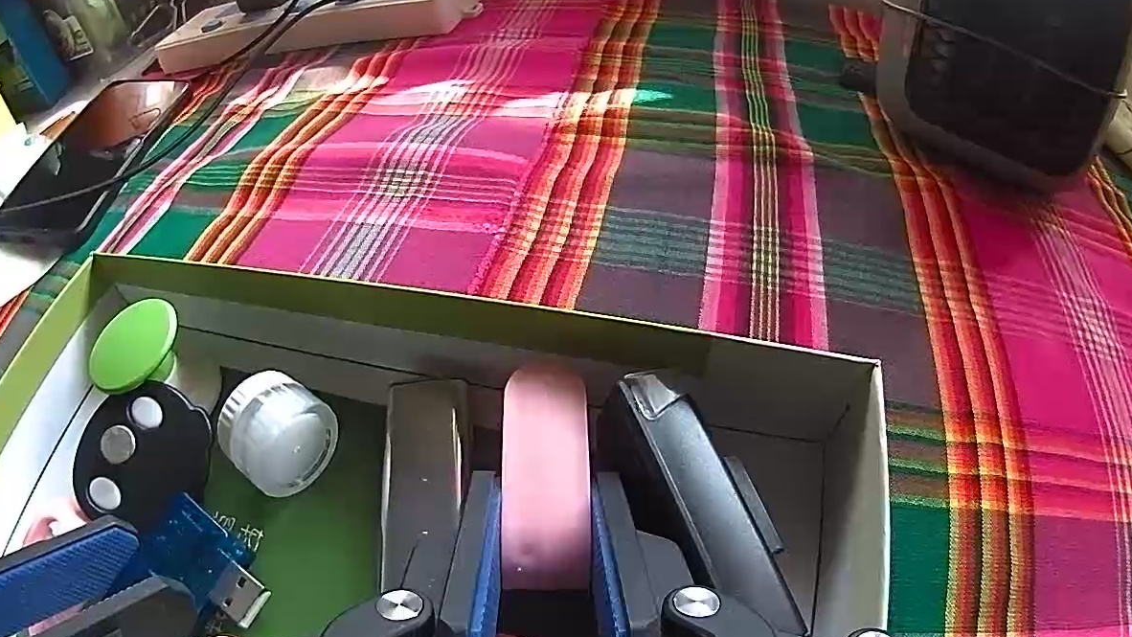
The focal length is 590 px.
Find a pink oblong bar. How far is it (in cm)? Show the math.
Position in the image: (543, 448)
Opposite edges: (501, 477), (589, 477)
Size in pixels = 589 - 501 = 88 px
Actual size ~ 1.8 cm
Depth = focal length * actual size / size in pixels = 590 * 1.8 / 88 = 12.1 cm
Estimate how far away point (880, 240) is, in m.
0.181
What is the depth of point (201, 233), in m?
0.217
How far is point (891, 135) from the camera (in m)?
0.221
